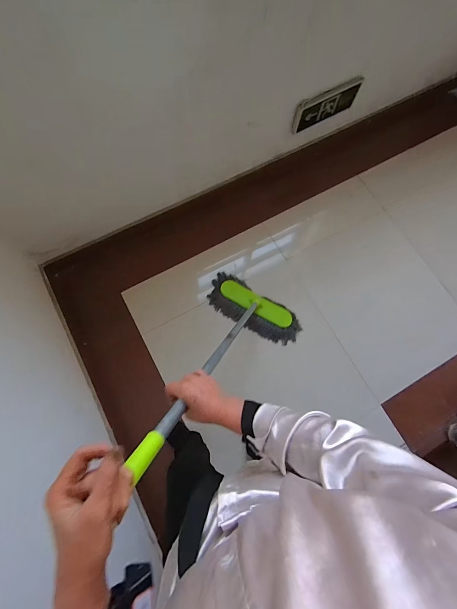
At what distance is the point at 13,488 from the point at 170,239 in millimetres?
1202

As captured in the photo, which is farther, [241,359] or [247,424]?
[241,359]

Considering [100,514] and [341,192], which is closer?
[100,514]

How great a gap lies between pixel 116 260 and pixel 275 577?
138.5 cm

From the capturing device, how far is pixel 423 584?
0.526 feet

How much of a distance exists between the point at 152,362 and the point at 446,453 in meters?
1.38

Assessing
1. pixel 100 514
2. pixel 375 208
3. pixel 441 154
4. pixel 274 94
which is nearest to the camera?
pixel 100 514

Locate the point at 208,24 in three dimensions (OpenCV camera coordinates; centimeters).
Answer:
(-7.3, -100.0, 101.8)

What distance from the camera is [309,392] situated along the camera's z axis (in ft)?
4.26

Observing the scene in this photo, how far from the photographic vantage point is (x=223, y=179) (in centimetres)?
141.0

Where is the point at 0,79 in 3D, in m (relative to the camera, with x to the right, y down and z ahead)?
(-0.690, -0.682, 0.866)

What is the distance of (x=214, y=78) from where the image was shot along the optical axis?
113.8 cm

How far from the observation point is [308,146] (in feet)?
4.97

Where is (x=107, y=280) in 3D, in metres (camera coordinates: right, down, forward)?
(-0.579, -0.115, 1.369)

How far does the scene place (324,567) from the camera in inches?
7.56

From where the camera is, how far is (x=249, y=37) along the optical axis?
1.05m

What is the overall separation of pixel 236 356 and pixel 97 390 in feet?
2.06

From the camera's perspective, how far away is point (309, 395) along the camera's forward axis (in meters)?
1.29

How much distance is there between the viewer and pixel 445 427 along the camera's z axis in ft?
4.19

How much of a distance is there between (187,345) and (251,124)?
3.386ft

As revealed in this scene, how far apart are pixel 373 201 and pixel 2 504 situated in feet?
6.52

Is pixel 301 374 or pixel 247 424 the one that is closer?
pixel 247 424

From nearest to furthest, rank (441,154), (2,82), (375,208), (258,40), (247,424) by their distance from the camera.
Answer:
(247,424)
(2,82)
(258,40)
(441,154)
(375,208)
